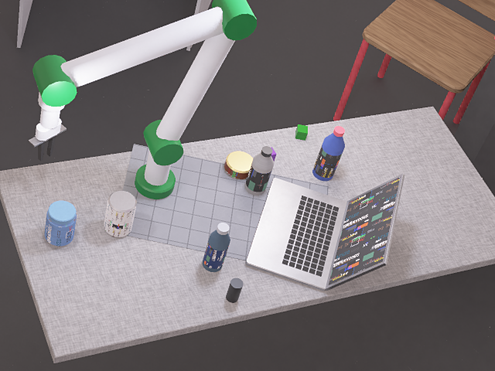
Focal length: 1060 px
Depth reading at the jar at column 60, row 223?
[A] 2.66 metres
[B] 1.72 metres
A
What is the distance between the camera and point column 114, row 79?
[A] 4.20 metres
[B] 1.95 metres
A
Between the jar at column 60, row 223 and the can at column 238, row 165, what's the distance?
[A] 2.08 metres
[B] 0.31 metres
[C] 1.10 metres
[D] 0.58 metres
D
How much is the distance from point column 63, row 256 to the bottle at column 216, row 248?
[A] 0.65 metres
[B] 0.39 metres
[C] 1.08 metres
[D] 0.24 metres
B
